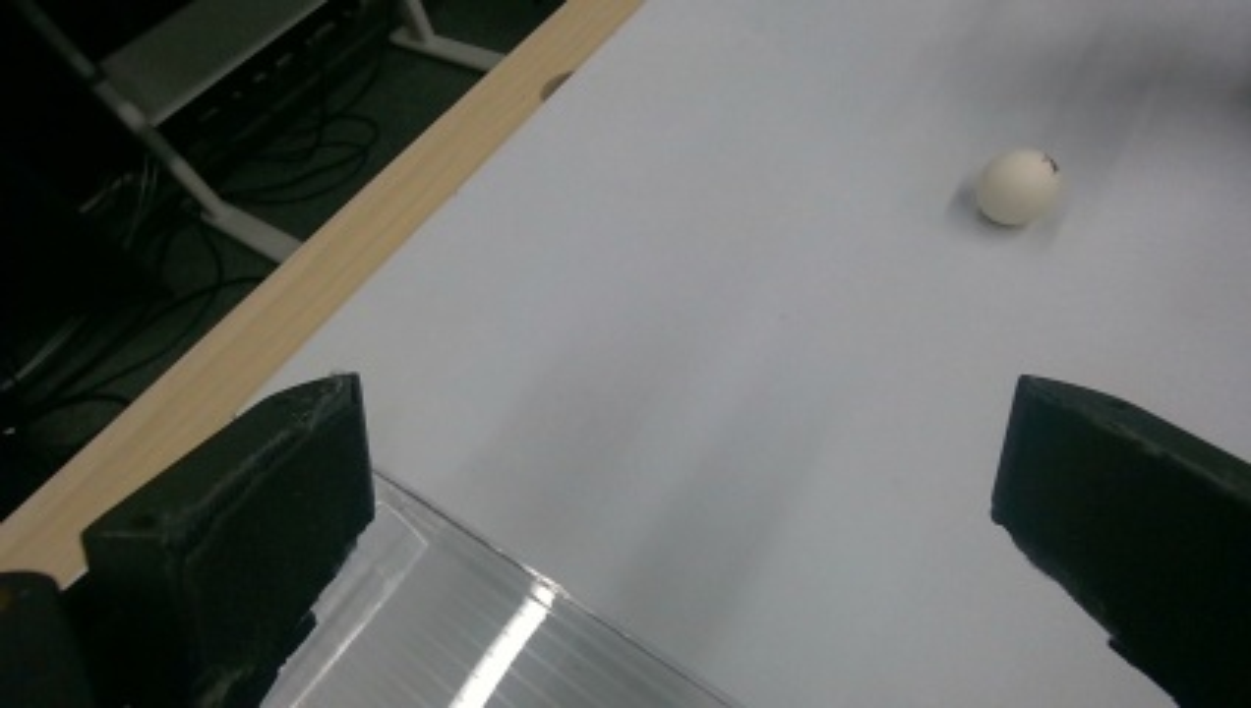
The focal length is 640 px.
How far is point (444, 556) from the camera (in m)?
0.31
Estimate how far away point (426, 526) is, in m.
0.32
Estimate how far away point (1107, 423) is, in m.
0.07
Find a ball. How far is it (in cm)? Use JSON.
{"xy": [1022, 187], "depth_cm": 33.3}
